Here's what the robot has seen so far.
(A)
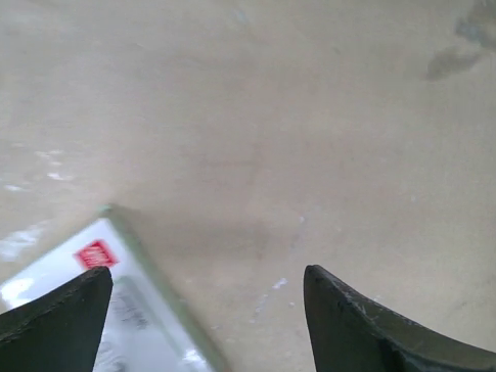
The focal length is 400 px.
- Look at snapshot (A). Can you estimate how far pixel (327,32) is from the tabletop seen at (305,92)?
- 3.3 cm
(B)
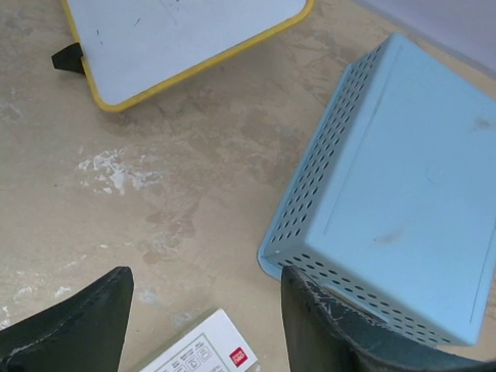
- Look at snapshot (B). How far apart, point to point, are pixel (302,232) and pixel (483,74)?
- 45.5 cm
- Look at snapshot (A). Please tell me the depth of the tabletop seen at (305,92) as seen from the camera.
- 21.2 cm
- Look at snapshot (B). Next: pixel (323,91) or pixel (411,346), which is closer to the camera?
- Pixel (411,346)
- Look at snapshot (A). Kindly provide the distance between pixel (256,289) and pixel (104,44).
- 14.6 cm
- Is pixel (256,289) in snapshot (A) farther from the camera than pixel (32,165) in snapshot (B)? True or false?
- False
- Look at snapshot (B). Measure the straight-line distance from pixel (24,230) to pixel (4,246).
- 2.0 cm
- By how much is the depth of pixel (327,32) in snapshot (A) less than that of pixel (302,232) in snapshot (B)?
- 12.8 cm
